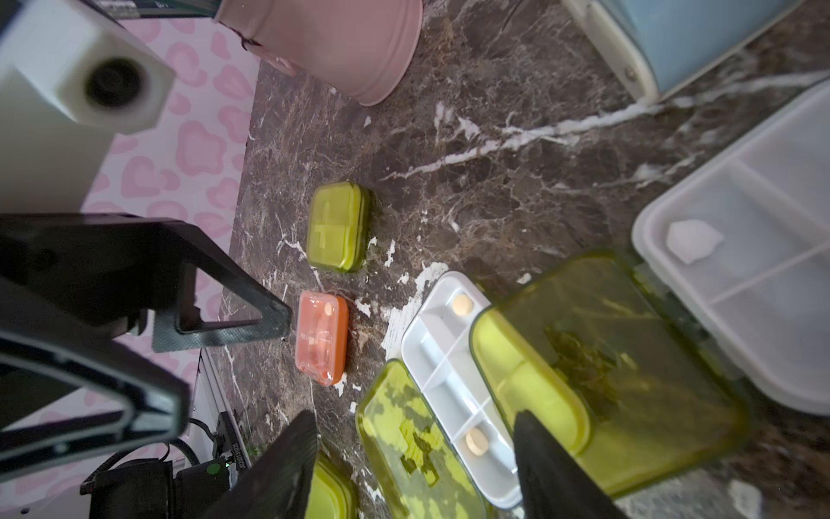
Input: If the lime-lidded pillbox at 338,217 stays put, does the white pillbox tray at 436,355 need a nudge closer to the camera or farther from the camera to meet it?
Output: farther
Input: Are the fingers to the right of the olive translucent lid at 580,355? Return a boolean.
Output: false
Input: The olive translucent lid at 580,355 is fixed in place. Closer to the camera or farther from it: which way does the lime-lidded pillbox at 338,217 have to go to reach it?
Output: closer
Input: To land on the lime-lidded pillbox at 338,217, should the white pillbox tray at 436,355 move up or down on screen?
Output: up
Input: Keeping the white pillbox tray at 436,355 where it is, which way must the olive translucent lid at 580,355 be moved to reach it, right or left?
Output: left
